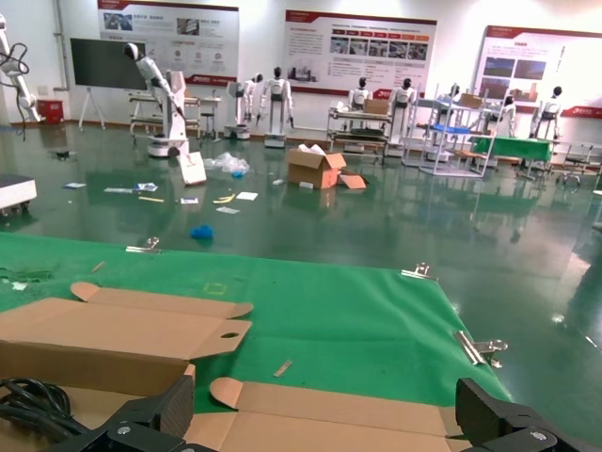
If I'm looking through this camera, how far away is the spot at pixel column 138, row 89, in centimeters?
~629.2 centimeters
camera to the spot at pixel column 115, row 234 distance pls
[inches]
~101.6 inches
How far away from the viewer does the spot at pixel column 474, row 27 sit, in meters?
~5.809 meters
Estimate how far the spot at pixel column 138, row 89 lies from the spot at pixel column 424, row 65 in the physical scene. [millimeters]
~4873 millimeters
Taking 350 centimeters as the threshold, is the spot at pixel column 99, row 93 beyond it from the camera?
yes
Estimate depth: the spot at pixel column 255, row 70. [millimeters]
~6513 millimeters
